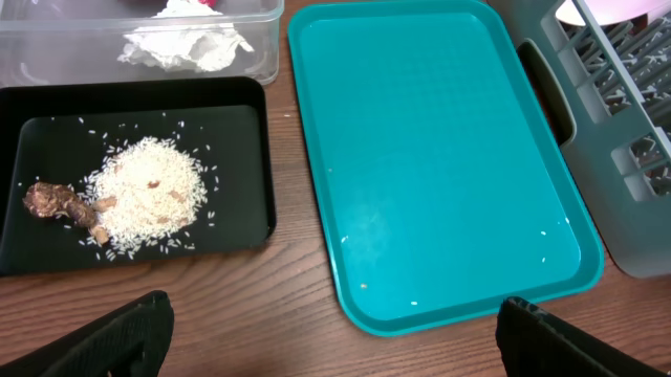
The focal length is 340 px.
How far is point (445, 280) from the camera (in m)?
0.356
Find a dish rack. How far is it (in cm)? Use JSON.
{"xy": [600, 67], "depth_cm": 37.5}
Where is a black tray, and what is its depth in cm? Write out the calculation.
Position in the image: (59, 152)
Opposite edges: (130, 83), (138, 261)
Size in the image = √((138 - 130)² + (261 - 83)²) = 178 px
Real size ≈ 18.1 cm
Depth = focal length × real size / size in the image = 340 × 18.1 / 178 = 34.6 cm
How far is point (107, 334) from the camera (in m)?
0.069
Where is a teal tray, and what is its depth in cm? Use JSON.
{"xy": [457, 224], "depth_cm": 37.8}
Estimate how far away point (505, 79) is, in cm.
45.8
